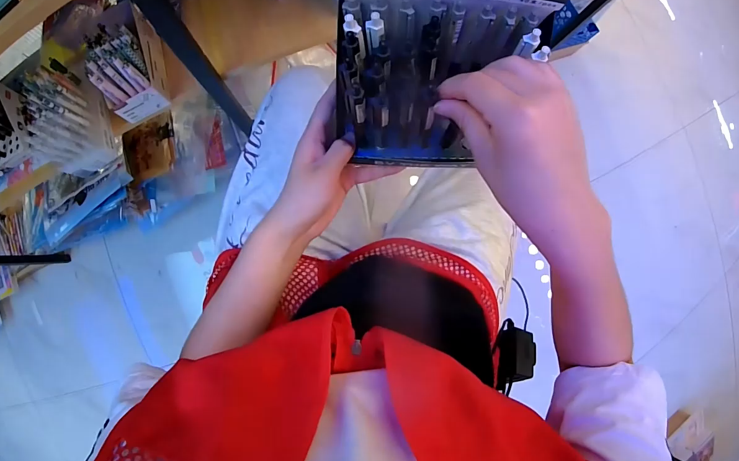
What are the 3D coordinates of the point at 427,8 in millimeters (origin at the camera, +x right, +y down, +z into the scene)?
(39, -153, 231)

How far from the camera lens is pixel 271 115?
0.511 metres

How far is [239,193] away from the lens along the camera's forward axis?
0.505m

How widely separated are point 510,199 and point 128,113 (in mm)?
543

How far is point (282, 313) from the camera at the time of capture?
419mm

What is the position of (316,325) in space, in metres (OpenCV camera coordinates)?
(-0.040, 0.072, 0.280)

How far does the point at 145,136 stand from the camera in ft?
2.980

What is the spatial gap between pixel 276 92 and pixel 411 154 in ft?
1.002

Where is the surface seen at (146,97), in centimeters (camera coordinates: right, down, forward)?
(-32.7, -18.0, 46.1)

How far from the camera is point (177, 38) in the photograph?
0.366 m

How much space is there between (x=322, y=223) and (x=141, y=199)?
835mm

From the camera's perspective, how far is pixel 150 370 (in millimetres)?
290

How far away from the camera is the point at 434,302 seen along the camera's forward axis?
424 millimetres

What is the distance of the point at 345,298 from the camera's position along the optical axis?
40.6cm

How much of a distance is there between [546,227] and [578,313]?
9.6 centimetres

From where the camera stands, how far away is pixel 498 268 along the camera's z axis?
0.491m

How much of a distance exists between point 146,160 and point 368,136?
2.881 ft
